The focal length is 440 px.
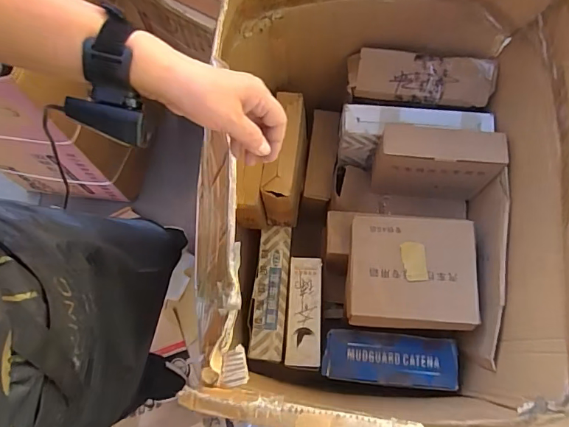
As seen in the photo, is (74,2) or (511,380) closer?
(74,2)

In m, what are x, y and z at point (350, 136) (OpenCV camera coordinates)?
(0.153, -0.178, 1.025)

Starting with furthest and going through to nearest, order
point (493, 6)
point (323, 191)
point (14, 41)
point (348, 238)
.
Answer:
point (323, 191), point (348, 238), point (493, 6), point (14, 41)

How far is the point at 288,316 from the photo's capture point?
1.052m

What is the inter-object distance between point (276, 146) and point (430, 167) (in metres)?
0.631

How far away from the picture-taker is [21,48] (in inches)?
13.17

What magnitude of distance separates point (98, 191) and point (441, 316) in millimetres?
983

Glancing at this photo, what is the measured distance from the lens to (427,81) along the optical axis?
0.988 metres

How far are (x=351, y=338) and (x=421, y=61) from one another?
64.3 cm

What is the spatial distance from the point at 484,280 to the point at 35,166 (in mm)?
1129

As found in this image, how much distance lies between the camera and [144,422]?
3.656ft

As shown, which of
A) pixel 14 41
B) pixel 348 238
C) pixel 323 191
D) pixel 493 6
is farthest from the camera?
pixel 323 191

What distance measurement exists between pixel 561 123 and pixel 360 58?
0.430 meters

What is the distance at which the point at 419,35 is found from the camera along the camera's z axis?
950 mm

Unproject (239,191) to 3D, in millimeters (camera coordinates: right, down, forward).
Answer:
(-96, -47, 954)

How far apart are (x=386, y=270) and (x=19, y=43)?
2.506 feet

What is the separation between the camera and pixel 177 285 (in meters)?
1.213

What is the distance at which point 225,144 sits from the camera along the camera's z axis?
0.596m

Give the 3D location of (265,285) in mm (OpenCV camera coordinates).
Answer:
(-46, 178, 1093)

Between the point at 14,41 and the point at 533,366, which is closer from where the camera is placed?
the point at 14,41

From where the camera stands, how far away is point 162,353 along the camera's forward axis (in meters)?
1.175

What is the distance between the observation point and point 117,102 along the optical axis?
0.372 m
